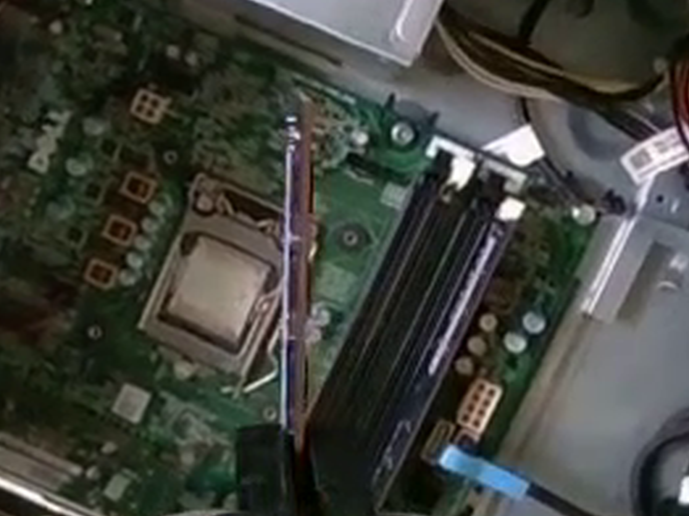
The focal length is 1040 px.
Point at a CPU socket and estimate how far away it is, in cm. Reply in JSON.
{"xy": [211, 304], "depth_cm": 39.5}
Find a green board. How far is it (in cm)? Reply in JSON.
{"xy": [95, 375], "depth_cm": 40.9}
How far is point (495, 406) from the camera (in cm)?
38.0
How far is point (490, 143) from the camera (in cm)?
38.8
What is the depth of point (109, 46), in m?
0.40
